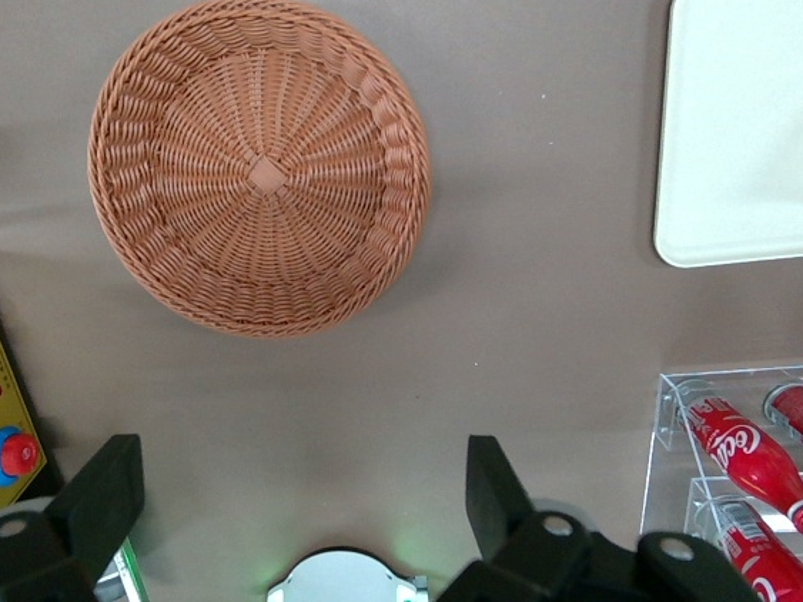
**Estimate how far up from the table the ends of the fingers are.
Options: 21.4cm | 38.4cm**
38.4cm

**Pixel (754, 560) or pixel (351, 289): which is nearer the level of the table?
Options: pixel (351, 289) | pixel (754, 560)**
pixel (351, 289)

